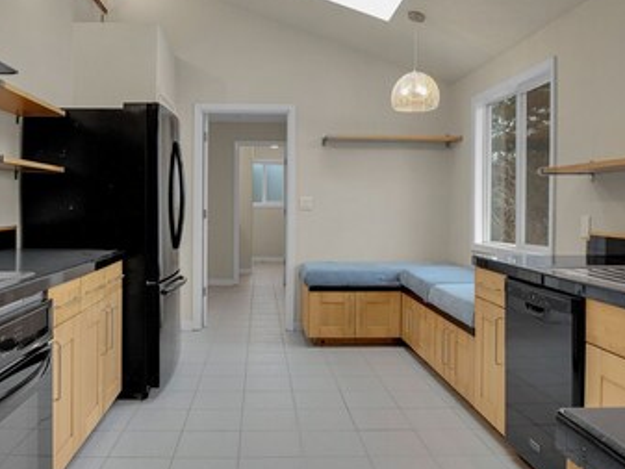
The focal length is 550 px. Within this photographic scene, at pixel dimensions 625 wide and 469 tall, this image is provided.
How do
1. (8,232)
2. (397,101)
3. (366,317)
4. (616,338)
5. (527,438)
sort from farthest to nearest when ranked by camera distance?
(366,317) → (397,101) → (8,232) → (527,438) → (616,338)

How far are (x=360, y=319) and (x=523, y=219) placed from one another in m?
1.53

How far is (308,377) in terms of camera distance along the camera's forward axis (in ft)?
13.0

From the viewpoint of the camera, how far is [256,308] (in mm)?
6450

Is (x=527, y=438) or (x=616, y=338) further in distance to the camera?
(x=527, y=438)

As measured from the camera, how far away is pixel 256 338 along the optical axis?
5037mm

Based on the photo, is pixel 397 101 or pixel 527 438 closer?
pixel 527 438

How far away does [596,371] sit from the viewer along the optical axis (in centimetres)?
213

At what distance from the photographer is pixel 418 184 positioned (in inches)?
215

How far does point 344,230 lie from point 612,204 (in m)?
2.69

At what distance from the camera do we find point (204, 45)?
5.10m

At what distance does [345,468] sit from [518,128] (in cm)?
291

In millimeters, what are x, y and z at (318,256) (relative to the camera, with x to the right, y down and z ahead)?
(40, 207, 5385)

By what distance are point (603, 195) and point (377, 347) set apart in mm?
2324

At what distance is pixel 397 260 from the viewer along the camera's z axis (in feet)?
18.0

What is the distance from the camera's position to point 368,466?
2.64 metres

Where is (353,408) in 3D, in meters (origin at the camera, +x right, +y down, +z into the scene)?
(0.23, 1.03, 3.37)

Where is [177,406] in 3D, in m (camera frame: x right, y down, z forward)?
(-0.82, 1.02, 3.30)

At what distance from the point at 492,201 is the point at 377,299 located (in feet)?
4.42

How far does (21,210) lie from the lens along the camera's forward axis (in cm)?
332

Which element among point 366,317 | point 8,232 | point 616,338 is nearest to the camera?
point 616,338

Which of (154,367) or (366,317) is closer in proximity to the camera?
(154,367)

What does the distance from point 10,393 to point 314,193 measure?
12.6 feet
